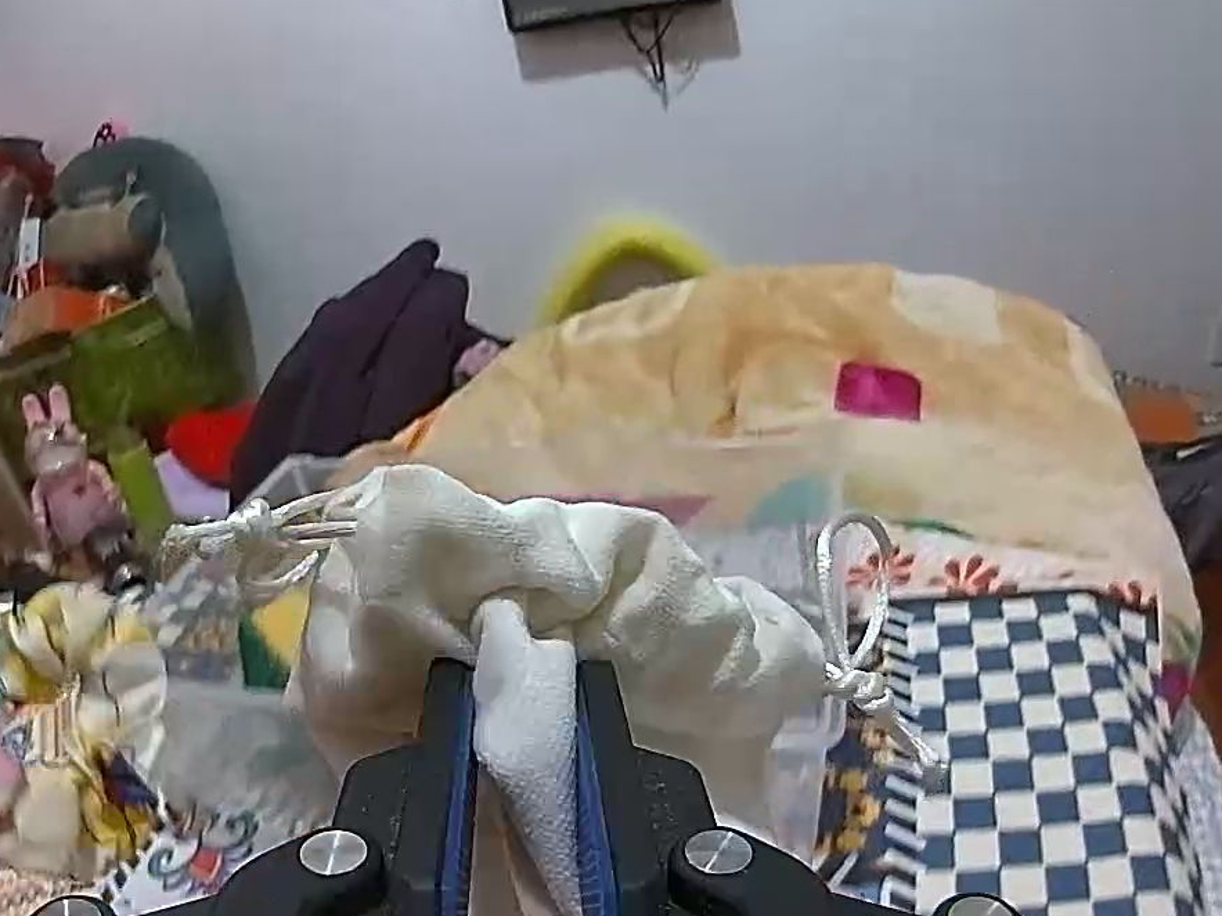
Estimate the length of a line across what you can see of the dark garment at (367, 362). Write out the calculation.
Real size ~ 36.5 cm
Endpoints: (236, 453), (468, 293)
Size in the image = sqrt((468 - 236)**2 + (453 - 293)**2) = 282 px
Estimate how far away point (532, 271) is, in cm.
170.0
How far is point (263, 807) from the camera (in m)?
0.299
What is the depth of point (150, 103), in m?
1.734
